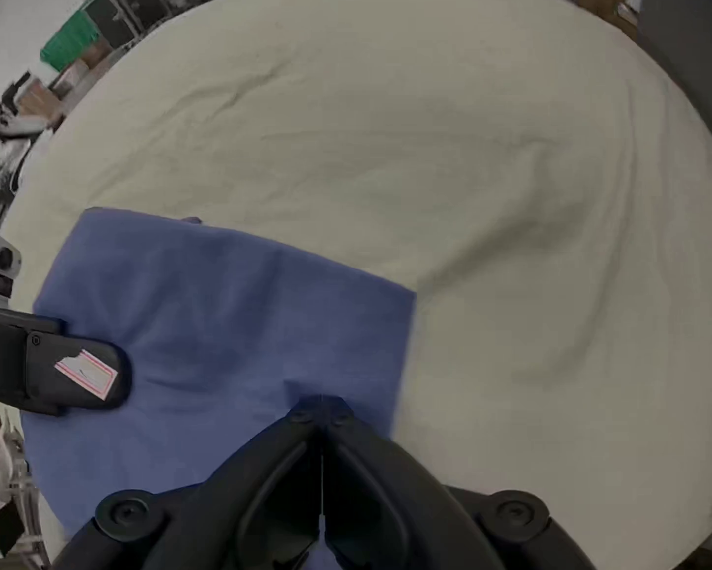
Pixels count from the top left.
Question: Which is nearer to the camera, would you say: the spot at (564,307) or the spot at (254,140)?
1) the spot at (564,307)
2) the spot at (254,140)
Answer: 1) the spot at (564,307)

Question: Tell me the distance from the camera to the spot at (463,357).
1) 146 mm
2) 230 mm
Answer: 1) 146 mm

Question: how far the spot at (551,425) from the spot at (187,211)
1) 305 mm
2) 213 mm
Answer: 1) 305 mm

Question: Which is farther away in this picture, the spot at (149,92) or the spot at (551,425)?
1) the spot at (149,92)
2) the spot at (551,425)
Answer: 1) the spot at (149,92)

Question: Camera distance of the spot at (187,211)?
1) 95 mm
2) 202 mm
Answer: 2) 202 mm

